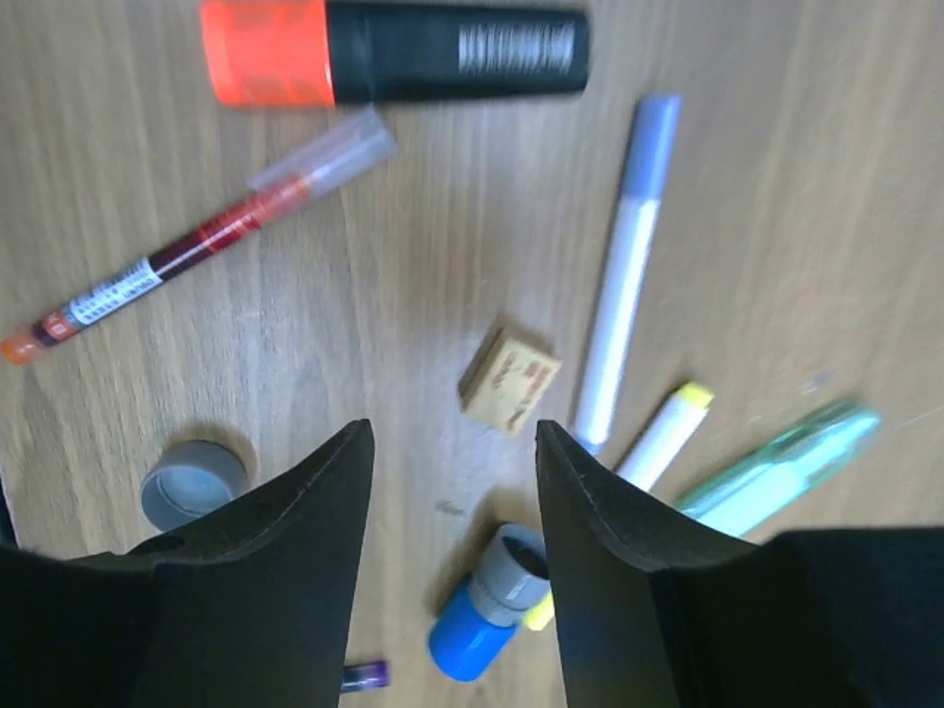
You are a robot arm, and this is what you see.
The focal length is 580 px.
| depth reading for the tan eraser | 206 millimeters. |
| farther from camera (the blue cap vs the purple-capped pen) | The blue cap. |
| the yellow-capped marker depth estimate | 217 millimeters. |
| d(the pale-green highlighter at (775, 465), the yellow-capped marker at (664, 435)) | 48 millimeters. |
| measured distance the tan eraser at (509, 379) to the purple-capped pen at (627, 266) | 56 millimeters. |
